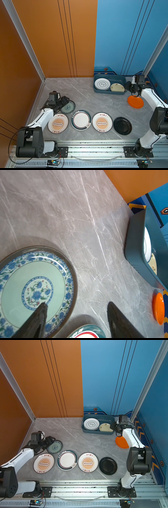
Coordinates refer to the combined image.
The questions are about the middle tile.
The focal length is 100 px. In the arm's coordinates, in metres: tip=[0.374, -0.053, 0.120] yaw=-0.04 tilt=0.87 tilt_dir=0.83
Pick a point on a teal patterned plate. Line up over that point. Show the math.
Teal patterned plate: pixel (32, 287)
Where the gripper would land: (41, 290)
Error right in the picture ≈ -0.015 m
Error up in the picture ≈ 0.006 m
Picture right, in the arm's axes = (cos(yaw), sin(yaw)) = (cos(-0.04), sin(-0.04)) = (0.999, -0.040)
Picture up, in the arm's axes = (-sin(yaw), cos(yaw)) = (0.040, 0.999)
Move = error right × picture right + error up × picture up = -0.015 × (0.999, -0.040) + 0.006 × (0.040, 0.999) = (-0.015, 0.007) m
Goal = tip + move = (0.374, -0.053) + (-0.015, 0.007) = (0.359, -0.046) m
Distance to move = √((-0.015)² + 0.007²) = 0.017 m
Lined up before the move (within 0.02 m)? 0.017 < 0.02, so yes
